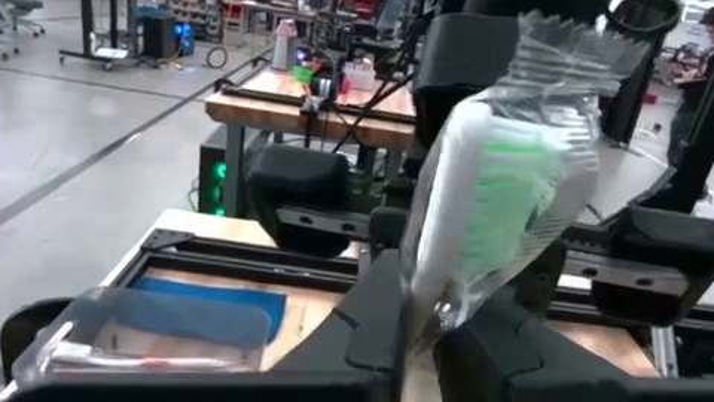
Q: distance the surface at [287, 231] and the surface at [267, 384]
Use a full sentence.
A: Taking depth into account, the surface at [287, 231] and the surface at [267, 384] are 20.3 cm apart.
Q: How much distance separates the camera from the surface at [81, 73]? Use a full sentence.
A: Relative to the camera, the surface at [81, 73] sits at a depth of 519.7 cm.
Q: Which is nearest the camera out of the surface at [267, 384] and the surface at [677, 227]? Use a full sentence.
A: Checking the surface at [267, 384] against the surface at [677, 227], the one with less depth is the surface at [267, 384].
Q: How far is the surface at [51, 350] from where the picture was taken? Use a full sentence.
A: The estimated depth of the surface at [51, 350] from the camera is 45.0 cm.
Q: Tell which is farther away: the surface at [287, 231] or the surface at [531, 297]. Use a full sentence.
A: Between the surface at [287, 231] and the surface at [531, 297], the greater distance from the camera belongs to the surface at [287, 231].
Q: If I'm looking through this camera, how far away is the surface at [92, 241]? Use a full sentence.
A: The z-distance from the camera to the surface at [92, 241] is 233.2 cm.
